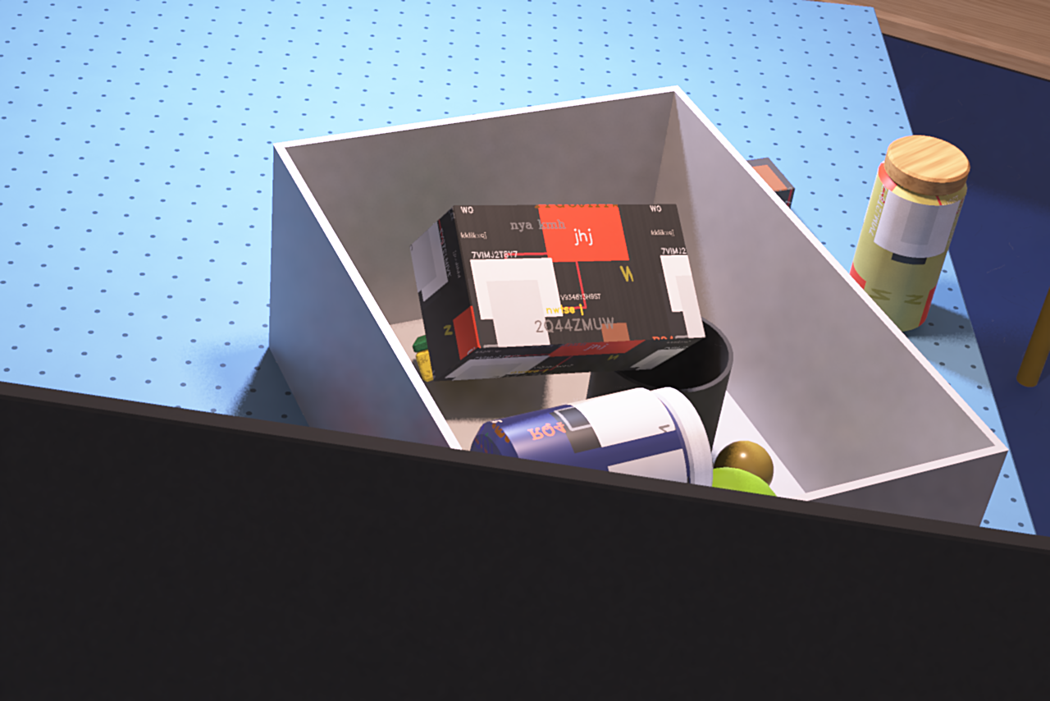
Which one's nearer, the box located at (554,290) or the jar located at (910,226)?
The box.
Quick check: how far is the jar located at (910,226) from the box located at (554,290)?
14.3 inches.
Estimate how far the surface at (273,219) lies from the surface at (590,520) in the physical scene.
26.7 inches.
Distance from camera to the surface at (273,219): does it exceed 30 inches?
Yep.
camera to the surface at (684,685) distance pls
23.7 inches.
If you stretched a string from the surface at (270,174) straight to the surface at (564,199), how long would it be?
10.8 inches.
